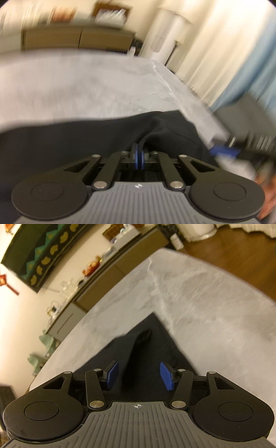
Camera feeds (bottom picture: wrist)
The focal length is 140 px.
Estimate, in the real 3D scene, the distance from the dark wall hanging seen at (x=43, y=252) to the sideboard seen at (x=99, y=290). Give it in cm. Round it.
87 centimetres.
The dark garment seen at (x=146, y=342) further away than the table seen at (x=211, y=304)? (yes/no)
Yes.
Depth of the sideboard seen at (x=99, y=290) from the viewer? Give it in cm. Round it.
129 centimetres.
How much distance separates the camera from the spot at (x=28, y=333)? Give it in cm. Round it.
177 centimetres.
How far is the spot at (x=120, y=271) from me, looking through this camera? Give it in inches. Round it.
47 inches.
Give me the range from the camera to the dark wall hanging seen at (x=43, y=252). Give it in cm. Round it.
108 centimetres.
